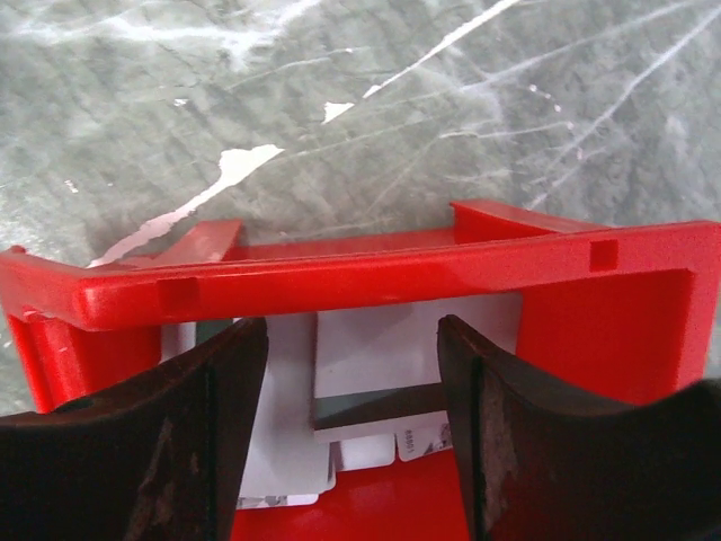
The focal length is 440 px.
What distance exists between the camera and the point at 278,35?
0.144 meters

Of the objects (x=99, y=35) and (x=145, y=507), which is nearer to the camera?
(x=145, y=507)

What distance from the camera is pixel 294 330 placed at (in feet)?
0.503

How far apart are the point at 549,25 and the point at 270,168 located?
4.53 inches

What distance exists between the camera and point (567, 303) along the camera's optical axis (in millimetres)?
149

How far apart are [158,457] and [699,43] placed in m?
0.231

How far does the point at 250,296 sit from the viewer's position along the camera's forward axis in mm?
84

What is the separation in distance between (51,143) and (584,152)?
0.626 ft

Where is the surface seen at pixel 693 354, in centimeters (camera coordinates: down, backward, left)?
(2.2, -11.2, -8.3)

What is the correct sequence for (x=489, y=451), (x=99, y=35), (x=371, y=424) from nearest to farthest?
1. (x=489, y=451)
2. (x=99, y=35)
3. (x=371, y=424)

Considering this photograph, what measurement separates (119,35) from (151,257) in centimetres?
7.0

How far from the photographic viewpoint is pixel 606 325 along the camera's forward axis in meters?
0.133

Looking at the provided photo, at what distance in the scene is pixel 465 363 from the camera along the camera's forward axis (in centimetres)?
10.7

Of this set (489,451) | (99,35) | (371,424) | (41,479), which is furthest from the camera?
(371,424)

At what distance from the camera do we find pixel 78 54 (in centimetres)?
13.3

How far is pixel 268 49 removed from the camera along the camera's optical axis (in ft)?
0.474

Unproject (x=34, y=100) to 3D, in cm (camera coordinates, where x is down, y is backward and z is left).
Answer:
(-5.1, -13.4, 10.2)

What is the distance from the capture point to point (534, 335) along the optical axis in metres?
0.168

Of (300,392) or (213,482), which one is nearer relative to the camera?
(213,482)

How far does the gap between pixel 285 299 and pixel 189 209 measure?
0.273 feet

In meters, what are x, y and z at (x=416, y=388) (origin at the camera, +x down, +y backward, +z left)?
(0.046, -0.168, -0.018)

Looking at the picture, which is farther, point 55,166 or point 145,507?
point 55,166

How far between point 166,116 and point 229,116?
0.020m
